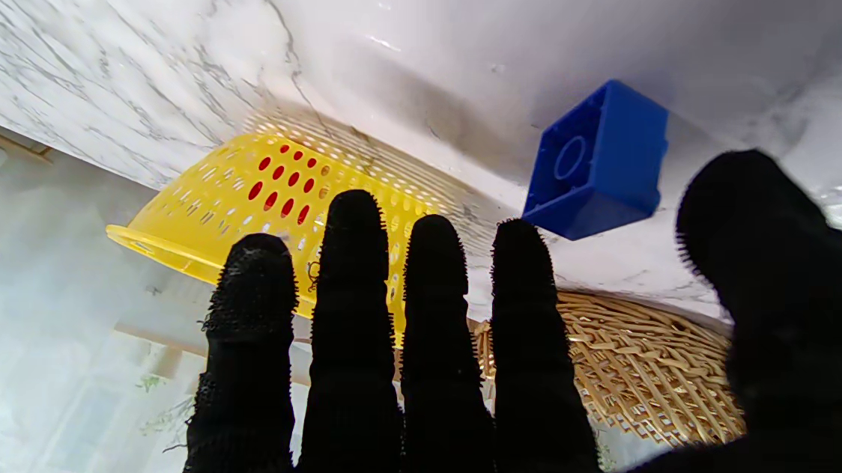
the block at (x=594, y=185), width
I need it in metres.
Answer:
0.036 m
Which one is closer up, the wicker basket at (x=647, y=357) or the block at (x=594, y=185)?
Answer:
The block
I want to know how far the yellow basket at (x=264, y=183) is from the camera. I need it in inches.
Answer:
6.5 in
